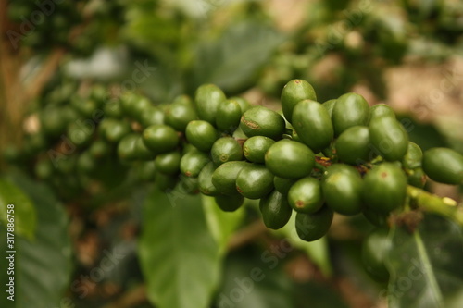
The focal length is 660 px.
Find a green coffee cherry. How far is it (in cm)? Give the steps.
Pixel: (377, 253)
Endpoints: (376, 278), (378, 228)
Size in the image = sqrt((378 - 376)^2 + (278 - 228)^2) = 50 px
True size: about 1.5 cm
Depth = focal length * true size / size in the image = 660 * 1.5 / 50 = 19.8 cm
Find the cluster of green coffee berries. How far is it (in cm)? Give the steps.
Pixel: (284, 154)
Endpoints: (104, 132), (462, 177)
Size in the image = sqrt((462 - 104)^2 + (177 - 132)^2) = 361 px
True size: about 11.0 cm
Depth = focal length * true size / size in the image = 660 * 11.0 / 361 = 20.1 cm
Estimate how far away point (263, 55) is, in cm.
36.2
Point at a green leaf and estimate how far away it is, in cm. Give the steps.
Pixel: (235, 55)
Endpoints: (193, 85), (276, 30)
Size in the image = sqrt((276 - 193)^2 + (85 - 30)^2) = 100 px
True size: about 5.5 cm
Depth = focal length * true size / size in the image = 660 * 5.5 / 100 = 36.3 cm
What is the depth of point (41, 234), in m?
0.299
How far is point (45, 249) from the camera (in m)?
0.294
